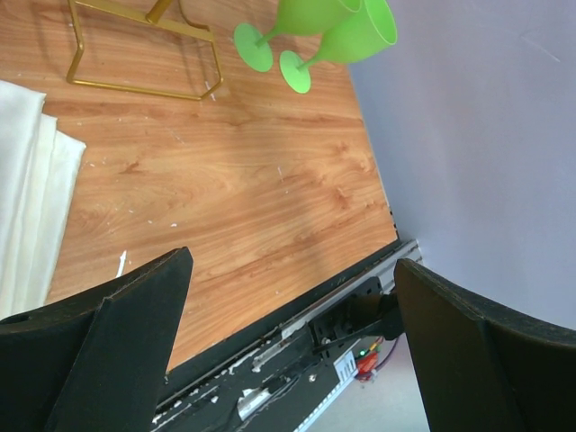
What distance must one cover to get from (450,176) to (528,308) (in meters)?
0.303

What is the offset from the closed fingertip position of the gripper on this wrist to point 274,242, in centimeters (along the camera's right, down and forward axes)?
(-2.4, 1.3, 32.9)

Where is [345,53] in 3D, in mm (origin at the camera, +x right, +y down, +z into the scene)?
(75, -240, 507)

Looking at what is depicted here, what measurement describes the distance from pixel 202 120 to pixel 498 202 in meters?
0.574

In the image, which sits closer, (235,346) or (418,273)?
(418,273)

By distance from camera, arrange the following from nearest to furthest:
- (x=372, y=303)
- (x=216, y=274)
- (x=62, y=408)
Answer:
(x=62, y=408)
(x=216, y=274)
(x=372, y=303)

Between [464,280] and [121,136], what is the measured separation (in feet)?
2.337

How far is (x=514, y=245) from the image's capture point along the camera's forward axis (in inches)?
26.72

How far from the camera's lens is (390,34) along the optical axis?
1.641 ft

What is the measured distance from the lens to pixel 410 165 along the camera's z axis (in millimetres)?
767

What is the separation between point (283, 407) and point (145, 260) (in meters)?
0.246

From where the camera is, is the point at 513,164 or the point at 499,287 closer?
the point at 513,164

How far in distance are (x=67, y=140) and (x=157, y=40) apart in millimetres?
175

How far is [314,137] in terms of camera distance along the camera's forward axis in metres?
0.593

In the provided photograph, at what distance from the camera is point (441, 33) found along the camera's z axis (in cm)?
66.7

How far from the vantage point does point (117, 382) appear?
9.0cm

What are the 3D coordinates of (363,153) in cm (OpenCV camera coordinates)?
(13.9, -13.1, 70.2)

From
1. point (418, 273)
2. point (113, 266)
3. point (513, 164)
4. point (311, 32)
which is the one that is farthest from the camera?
point (513, 164)

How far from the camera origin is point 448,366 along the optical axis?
9.6cm

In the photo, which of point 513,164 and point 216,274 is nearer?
point 216,274

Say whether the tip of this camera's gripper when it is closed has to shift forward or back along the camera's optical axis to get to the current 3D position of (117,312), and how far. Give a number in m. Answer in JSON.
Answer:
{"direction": "back", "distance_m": 0.060}

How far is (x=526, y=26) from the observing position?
588mm

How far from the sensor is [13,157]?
10.39 inches

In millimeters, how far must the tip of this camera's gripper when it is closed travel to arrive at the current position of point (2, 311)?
231

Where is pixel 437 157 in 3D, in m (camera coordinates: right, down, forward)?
(0.300, -0.129, 0.727)

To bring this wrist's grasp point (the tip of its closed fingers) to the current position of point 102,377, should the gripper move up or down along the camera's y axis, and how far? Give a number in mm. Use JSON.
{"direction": "down", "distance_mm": 19}

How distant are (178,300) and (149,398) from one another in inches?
1.41
